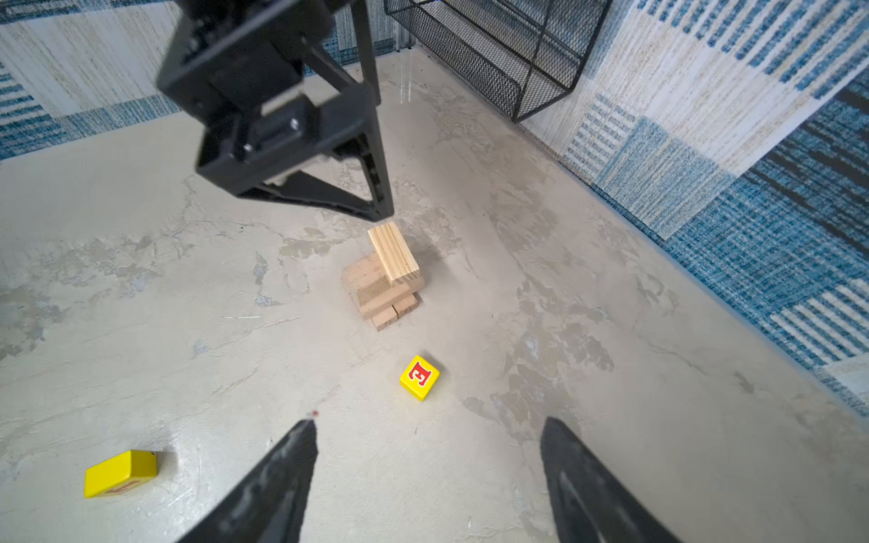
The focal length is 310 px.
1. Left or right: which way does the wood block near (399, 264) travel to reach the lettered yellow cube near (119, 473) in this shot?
left
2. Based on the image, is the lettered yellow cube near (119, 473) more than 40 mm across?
No.
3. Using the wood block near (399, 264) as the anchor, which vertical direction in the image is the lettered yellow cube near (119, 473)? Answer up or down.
down
